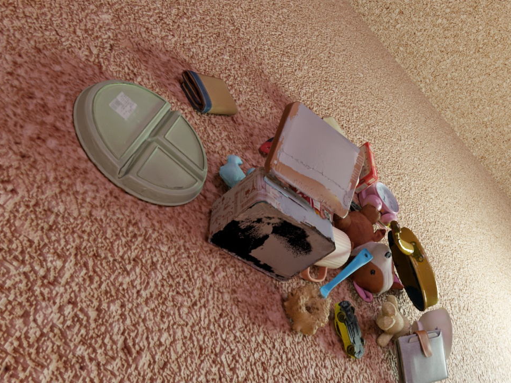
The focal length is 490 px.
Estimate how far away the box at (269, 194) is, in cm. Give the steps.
Opposite edges: (341, 134), (245, 263)
Actual size ≈ 25.9 cm
Apparent size = √((341 − 245)² + (263 − 134)²) = 161 px
Depth = focal length × actual size / apparent size = 490 × 25.9 / 161 = 78.8 cm
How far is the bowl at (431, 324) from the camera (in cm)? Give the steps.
Opposite edges: (413, 322), (451, 351)
Actual size ≈ 10.6 cm
Apparent size = √((451 − 413)² + (351 − 322)²) = 48 px
Depth = focal length × actual size / apparent size = 490 × 10.6 / 48 = 108.2 cm
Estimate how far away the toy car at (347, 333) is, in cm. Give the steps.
Opposite edges: (339, 302), (357, 358)
Actual size ≈ 10.7 cm
Apparent size = √((357 − 339)² + (358 − 302)²) = 59 px
Depth = focal length × actual size / apparent size = 490 × 10.7 / 59 = 88.9 cm
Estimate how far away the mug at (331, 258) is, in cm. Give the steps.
Opposite edges: (343, 231), (308, 281)
Actual size ≈ 11.4 cm
Apparent size = √((343 − 308)² + (281 − 231)²) = 61 px
Depth = focal length × actual size / apparent size = 490 × 11.4 / 61 = 91.6 cm
